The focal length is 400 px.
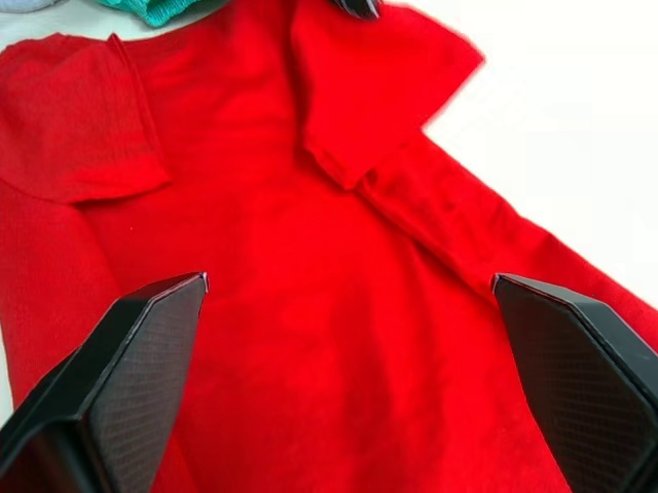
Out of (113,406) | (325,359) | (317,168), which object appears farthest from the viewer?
(317,168)

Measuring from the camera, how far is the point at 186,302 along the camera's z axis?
0.09 m

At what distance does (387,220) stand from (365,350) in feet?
0.23

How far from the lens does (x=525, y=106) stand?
0.863ft

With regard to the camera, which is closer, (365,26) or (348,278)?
(348,278)

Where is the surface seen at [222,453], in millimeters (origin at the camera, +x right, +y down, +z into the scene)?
(-37, 74, 140)

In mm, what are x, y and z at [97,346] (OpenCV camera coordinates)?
(-36, 16, 62)

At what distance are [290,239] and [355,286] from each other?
0.126ft

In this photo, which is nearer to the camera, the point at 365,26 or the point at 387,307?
the point at 387,307

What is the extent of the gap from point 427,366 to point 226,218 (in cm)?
11.4

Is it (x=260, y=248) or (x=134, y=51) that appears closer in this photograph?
(x=260, y=248)

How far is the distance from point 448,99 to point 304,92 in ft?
0.30

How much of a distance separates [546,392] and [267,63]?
259 millimetres

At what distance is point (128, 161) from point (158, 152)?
0.02m

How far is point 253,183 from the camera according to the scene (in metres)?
0.21

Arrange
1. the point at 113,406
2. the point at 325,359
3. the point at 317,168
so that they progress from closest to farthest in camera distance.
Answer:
the point at 113,406, the point at 325,359, the point at 317,168

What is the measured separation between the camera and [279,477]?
135mm

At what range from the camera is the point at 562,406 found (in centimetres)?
7.2

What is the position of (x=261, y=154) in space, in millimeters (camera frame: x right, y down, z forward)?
(-37, -49, 223)

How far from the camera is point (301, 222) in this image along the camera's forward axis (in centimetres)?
19.7

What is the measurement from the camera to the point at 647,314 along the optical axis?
6.52 inches

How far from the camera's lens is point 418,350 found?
6.32 inches

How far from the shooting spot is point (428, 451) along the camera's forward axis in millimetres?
140
